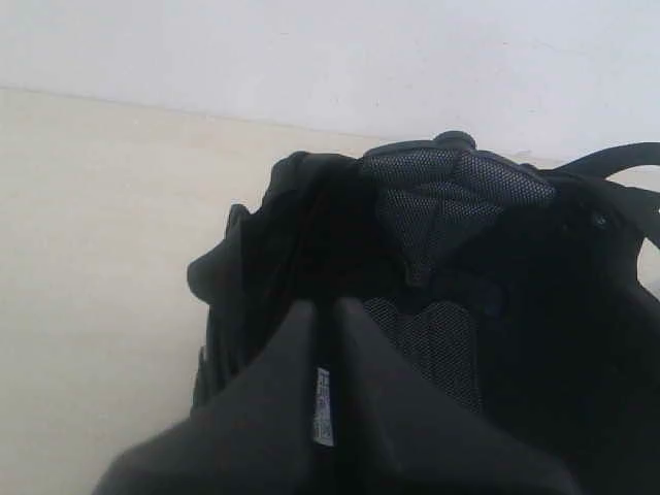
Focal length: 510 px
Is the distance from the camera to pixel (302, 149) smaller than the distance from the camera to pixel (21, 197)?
Nope
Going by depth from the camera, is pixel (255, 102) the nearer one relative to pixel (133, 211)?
Nope
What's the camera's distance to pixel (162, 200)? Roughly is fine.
19 inches
